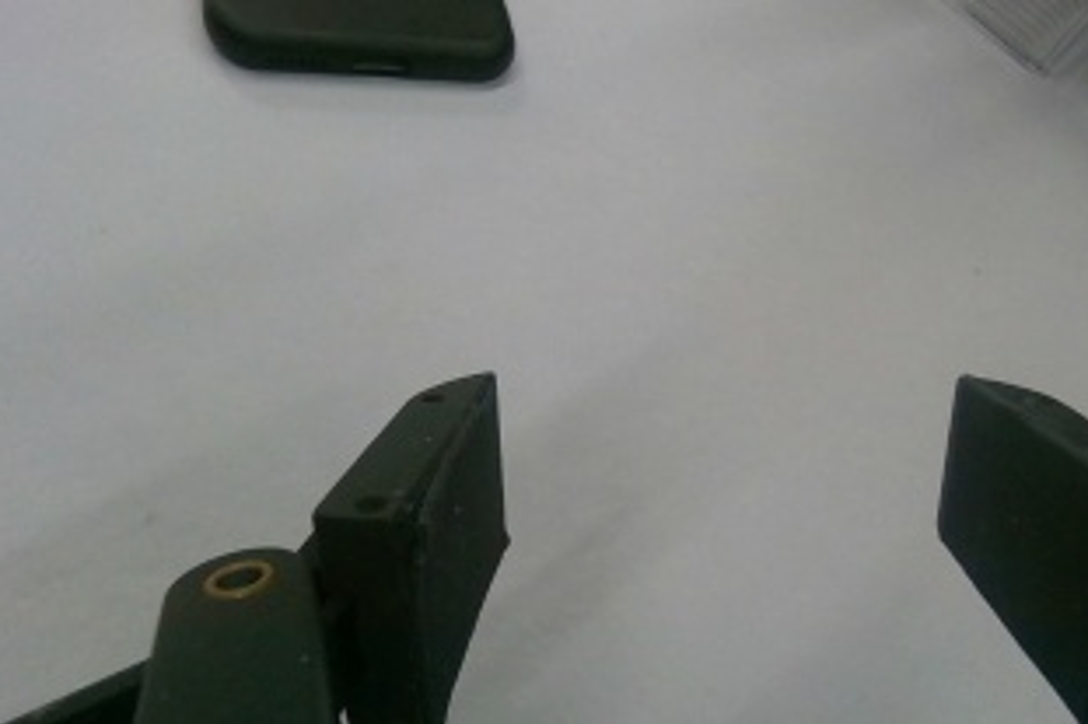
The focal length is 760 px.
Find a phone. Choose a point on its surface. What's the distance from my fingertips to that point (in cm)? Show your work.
Where the fingertips would meet: at (715, 433), depth ≈ 11.2 cm
Phone: at (428, 40), depth ≈ 20.1 cm
Ahead = object depth - fingertip depth = 20.1 - 11.2 = 8.9 cm
Right of the fingertips ≈ -6.8 cm
Down from the fingertips ≈ -10.3 cm
Distance = √(ahead² + right² + down²) = √(8.9² + (-6.8)² + (-10.3)²) = 15.2 cm
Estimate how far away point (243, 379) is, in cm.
15.4
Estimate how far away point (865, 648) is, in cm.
16.9
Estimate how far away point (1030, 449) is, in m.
0.089
